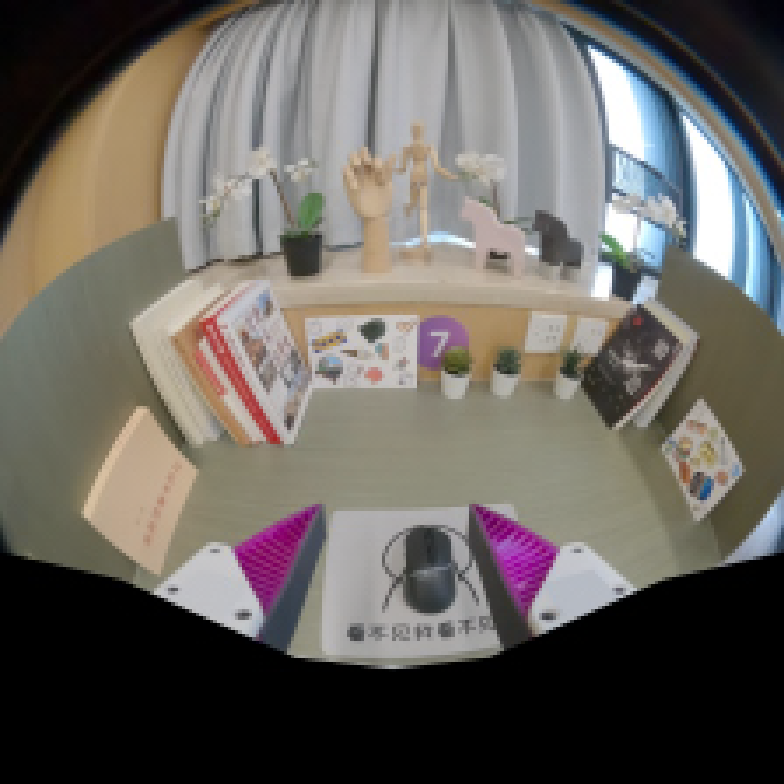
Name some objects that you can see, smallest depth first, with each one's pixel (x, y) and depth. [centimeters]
white mouse pad: [365, 614]; 28.0 cm
black computer mouse: [428, 579]; 28.2 cm
book: [183, 330]; 35.7 cm
book: [253, 330]; 42.0 cm
wooden hand model: [369, 180]; 44.1 cm
book: [638, 351]; 46.9 cm
white orchid plant: [474, 166]; 48.2 cm
wooden mannequin figure: [414, 155]; 48.3 cm
white orchid plant: [306, 218]; 50.0 cm
pink horse figurine: [491, 236]; 52.2 cm
small potted succulent: [505, 376]; 55.2 cm
small potted succulent: [456, 365]; 55.8 cm
purple round sign: [439, 334]; 56.4 cm
small potted succulent: [568, 376]; 56.9 cm
sticker sheet: [369, 351]; 57.2 cm

